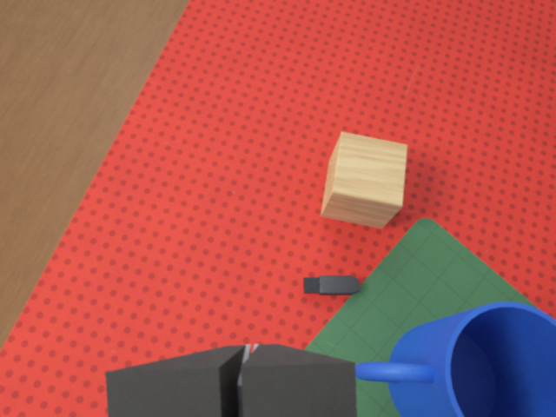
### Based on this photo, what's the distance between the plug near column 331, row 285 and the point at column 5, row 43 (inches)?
about 55.2 in

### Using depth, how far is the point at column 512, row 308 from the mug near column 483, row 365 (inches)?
about 3.9 in

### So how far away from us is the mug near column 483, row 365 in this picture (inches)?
about 13.4 in

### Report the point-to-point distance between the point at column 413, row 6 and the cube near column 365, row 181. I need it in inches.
about 9.5 in

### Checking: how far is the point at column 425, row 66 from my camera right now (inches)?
about 17.4 in

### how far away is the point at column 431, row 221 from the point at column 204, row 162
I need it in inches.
about 7.8 in

